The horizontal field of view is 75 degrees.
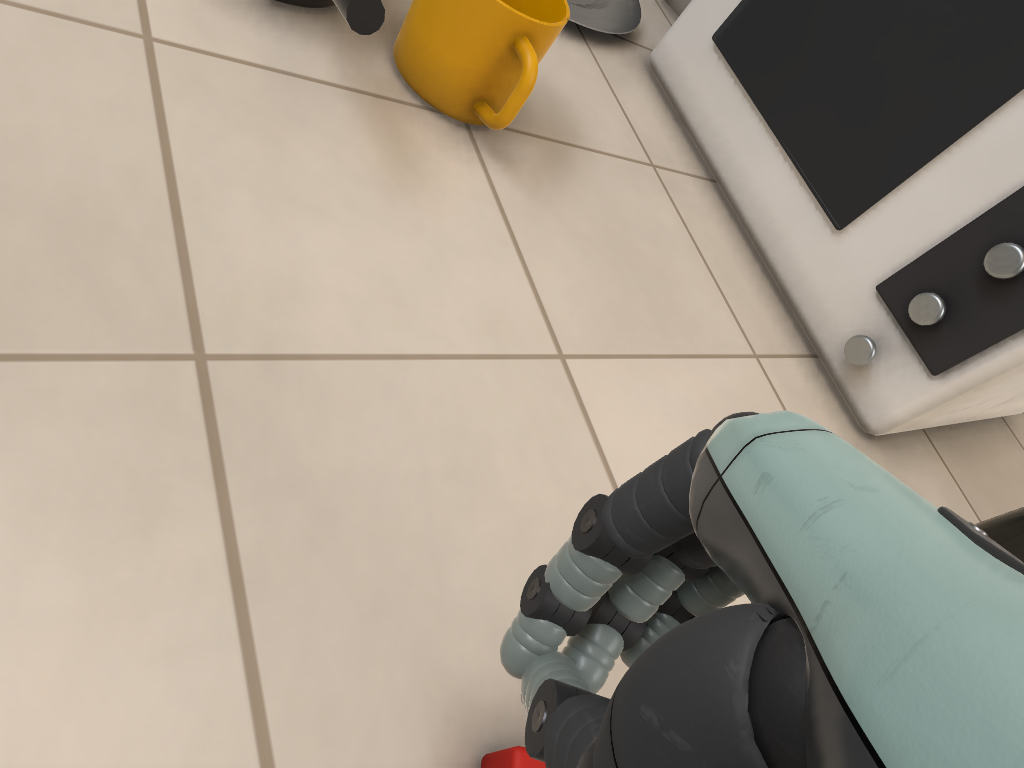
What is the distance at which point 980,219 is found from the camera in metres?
0.510

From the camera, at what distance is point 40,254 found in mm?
294

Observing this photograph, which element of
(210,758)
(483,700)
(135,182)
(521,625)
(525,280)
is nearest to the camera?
(521,625)

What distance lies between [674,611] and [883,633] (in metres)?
0.123

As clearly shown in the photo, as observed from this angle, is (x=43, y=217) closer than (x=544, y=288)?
Yes

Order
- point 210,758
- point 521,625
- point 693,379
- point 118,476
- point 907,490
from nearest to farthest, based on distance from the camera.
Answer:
1. point 907,490
2. point 521,625
3. point 210,758
4. point 118,476
5. point 693,379

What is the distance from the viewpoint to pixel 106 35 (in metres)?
0.378

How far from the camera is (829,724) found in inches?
2.94

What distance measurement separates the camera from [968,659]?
68 mm

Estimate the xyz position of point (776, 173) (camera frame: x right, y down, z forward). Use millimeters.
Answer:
(256, -204, 651)

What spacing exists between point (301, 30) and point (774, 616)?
1.667 ft

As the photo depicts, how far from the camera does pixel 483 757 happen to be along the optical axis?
0.279m

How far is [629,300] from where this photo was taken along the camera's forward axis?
20.31 inches

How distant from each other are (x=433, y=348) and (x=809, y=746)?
324 millimetres

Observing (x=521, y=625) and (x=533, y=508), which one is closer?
(x=521, y=625)

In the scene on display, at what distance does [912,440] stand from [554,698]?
2.049 ft

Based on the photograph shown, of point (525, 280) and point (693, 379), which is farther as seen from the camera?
point (693, 379)

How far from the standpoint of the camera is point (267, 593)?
0.271 meters

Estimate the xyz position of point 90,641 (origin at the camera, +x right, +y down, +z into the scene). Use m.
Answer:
(-0.146, 0.089, 0.233)

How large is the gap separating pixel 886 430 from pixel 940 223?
0.176 meters

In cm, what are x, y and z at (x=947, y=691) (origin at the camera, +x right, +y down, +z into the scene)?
(4.3, 3.1, 6.7)

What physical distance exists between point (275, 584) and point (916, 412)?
20.67 inches

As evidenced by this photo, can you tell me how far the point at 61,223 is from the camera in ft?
1.005
